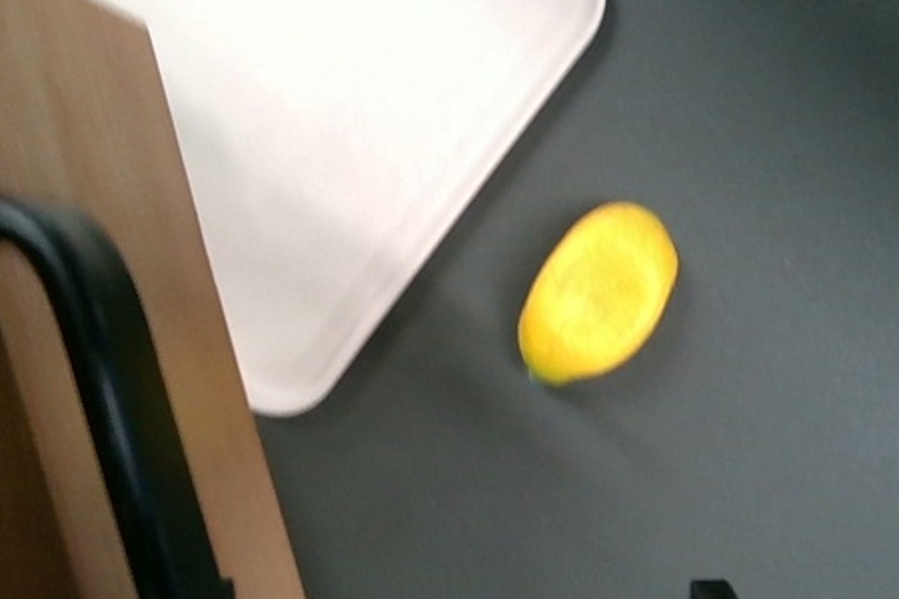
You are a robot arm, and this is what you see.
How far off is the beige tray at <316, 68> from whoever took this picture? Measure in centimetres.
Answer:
Looks like 36.4cm.
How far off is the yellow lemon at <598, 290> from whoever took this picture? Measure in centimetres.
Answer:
Looks like 32.3cm.
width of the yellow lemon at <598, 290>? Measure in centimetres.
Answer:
Probably around 5.5cm.
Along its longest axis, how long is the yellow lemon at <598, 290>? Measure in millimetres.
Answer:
It comes to about 86mm.
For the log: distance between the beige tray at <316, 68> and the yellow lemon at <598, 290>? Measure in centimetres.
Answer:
I'd say 17.2cm.
